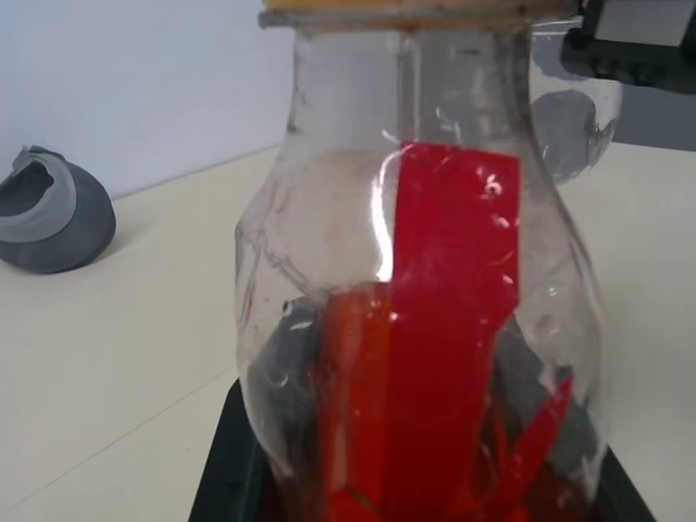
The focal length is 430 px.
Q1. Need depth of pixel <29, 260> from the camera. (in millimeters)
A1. Approx. 404 mm.

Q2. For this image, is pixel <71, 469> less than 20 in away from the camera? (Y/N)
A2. Y.

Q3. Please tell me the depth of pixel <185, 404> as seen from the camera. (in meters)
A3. Approx. 0.259 m.

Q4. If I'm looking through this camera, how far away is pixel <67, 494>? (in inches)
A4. Approx. 8.5 in.

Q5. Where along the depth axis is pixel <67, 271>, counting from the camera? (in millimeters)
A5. Approx. 418 mm.

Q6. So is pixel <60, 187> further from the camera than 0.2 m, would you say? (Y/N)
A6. Y.

